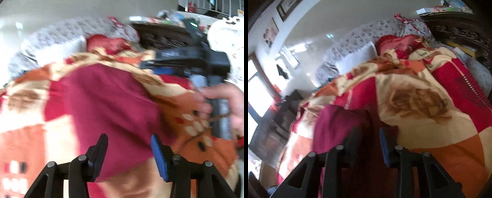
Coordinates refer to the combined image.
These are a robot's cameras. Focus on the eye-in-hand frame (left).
If I'm looking through this camera, how far away is the spot at [117, 48]? In inches, please. Round it. -> 31 inches
Find the distance between the spot at [46, 114] and the camera. In inches, please. Round it. -> 10 inches
Report the depth value at the spot at [201, 166]. In inches, please. Round it. -> 2 inches
The spot at [64, 55] closer than 10 inches to the lens? Answer yes or no. -> No
What is the Euclidean distance between the spot at [64, 55] and the spot at [146, 51]? In inches, please. Round it. -> 30 inches
